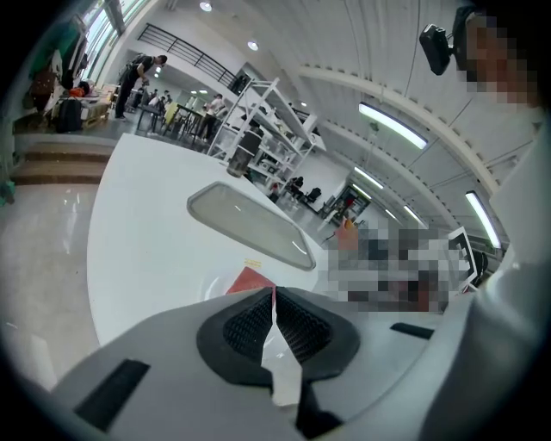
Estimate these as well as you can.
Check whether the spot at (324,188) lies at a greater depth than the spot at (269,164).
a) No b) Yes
b)

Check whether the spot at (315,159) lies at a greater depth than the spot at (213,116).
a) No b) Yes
b)

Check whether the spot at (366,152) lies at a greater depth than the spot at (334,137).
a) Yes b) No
b)

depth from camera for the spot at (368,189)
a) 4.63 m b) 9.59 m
a)

